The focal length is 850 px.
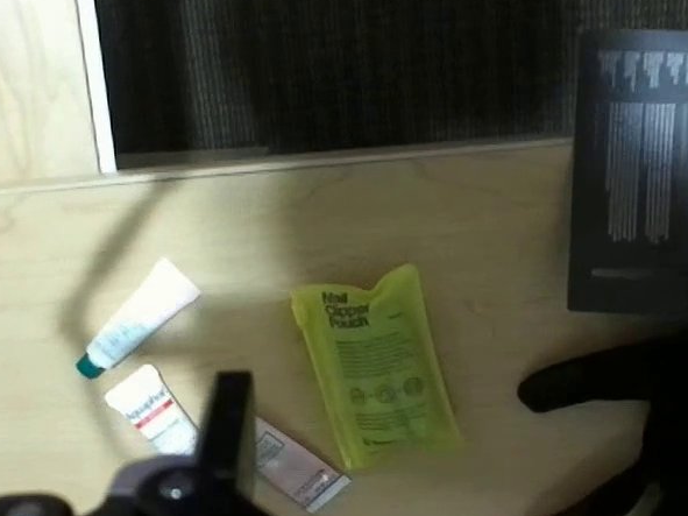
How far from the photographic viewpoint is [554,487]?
0.440 metres

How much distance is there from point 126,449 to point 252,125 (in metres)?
0.820

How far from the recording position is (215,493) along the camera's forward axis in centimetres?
11.2

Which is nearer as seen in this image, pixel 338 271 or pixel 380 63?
pixel 338 271

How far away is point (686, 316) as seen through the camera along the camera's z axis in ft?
1.291

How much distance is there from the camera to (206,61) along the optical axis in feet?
3.872

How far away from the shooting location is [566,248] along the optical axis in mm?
410

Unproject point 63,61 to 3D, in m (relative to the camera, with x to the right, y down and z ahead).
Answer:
(-0.148, -0.103, 0.457)

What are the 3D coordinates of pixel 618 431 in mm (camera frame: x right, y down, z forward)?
(139, 89, 431)

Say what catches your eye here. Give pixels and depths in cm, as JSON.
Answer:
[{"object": "white tube", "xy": [142, 315], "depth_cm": 40.7}]

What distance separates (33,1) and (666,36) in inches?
12.24

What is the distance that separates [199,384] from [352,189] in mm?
123

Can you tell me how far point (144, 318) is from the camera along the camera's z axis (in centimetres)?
40.6

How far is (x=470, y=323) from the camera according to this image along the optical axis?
417mm

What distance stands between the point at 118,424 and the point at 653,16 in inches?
38.25

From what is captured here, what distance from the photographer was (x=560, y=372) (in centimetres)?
41.6

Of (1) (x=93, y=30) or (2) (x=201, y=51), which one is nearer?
(1) (x=93, y=30)

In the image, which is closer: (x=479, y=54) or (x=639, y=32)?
(x=639, y=32)
